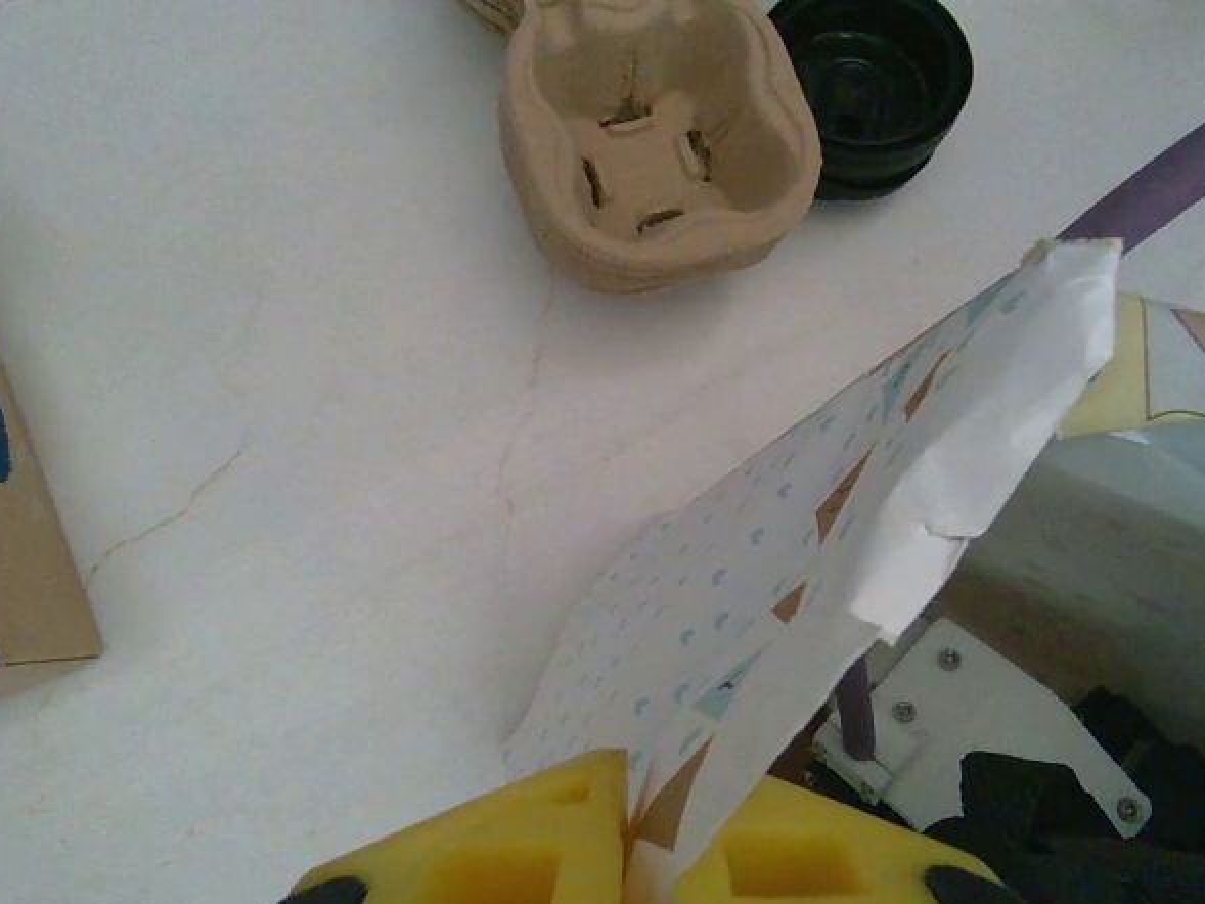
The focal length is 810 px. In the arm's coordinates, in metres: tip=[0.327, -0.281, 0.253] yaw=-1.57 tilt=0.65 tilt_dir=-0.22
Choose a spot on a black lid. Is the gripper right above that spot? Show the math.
Black lid: pixel (882, 66)
Spot straight below the gripper: (549, 684)
Error right in the picture ≈ 0.142 m
Error up in the picture ≈ 0.261 m
Picture right, in the arm's axes = (cos(yaw), sin(yaw)) = (cos(-1.57), sin(-1.57)) = (0.001, -1.000)
Picture up, in the arm's axes = (-sin(yaw), cos(yaw)) = (1.000, 0.001)
Move = error right × picture right + error up × picture up = 0.142 × (0.001, -1.000) + 0.261 × (1.000, 0.001) = (0.261, -0.142) m
Target = tip + move = (0.327, -0.281) + (0.261, -0.142) = (0.588, -0.423) m
Length of the move = √(0.261² + (-0.142)²) = 0.297 m
Lined up (within 0.02 m)? 0.297 ≥ 0.02, so no
